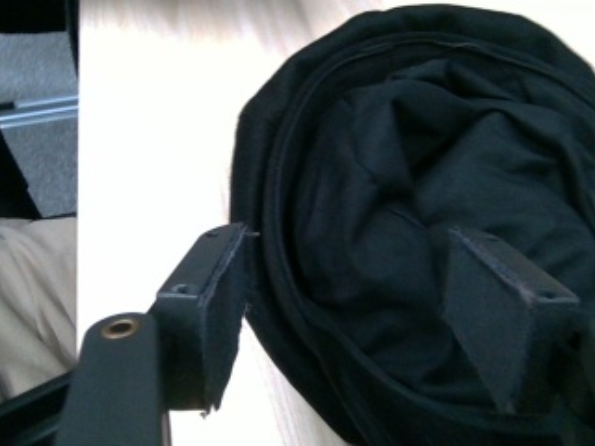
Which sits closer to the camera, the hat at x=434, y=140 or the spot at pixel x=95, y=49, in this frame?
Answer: the hat at x=434, y=140
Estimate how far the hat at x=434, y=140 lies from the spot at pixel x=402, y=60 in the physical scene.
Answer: ~5.7 cm
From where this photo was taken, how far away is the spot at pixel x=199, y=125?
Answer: ~25.2 cm
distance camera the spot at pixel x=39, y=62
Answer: ~117.6 cm
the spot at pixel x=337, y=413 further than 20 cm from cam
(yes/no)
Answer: no
